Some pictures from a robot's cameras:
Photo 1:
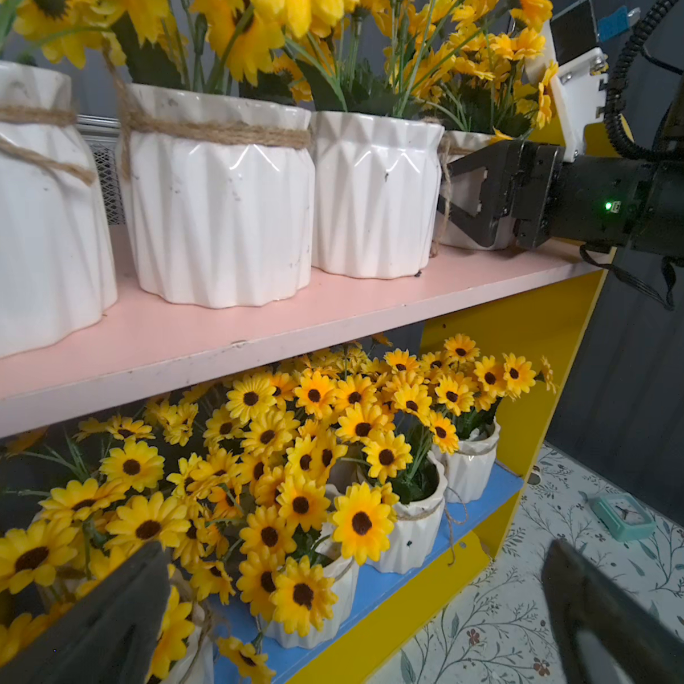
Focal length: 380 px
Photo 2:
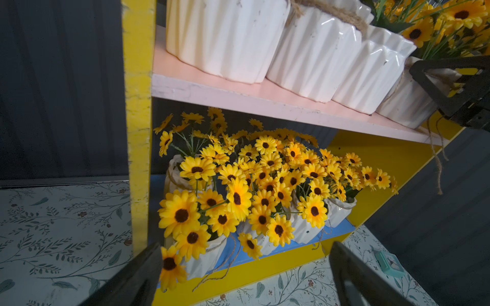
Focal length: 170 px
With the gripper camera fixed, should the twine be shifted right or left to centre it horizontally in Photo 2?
left
